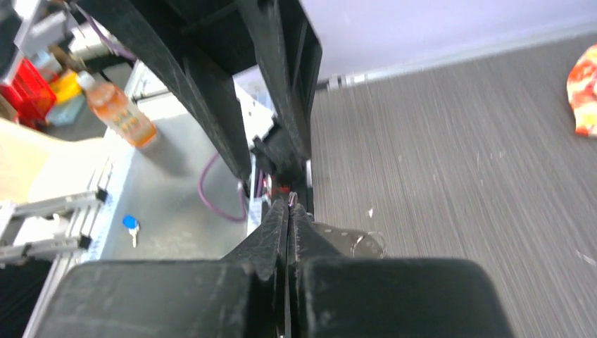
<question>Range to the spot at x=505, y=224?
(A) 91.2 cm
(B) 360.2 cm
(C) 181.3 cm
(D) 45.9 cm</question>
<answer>(D) 45.9 cm</answer>
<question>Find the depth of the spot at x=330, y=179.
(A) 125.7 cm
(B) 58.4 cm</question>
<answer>(B) 58.4 cm</answer>
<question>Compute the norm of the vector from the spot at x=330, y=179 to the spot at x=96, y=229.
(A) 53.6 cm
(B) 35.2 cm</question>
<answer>(A) 53.6 cm</answer>
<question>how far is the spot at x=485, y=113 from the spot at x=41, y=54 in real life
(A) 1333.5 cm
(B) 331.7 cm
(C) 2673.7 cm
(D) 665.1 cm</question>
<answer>(B) 331.7 cm</answer>
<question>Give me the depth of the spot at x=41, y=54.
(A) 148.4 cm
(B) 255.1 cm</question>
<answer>(B) 255.1 cm</answer>
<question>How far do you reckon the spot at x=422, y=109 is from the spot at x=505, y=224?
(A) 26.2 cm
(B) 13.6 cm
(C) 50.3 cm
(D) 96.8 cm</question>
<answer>(A) 26.2 cm</answer>
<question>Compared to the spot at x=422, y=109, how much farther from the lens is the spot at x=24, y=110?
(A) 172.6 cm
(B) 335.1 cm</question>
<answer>(A) 172.6 cm</answer>
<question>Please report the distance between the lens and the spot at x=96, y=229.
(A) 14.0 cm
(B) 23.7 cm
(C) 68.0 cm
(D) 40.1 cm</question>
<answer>(C) 68.0 cm</answer>
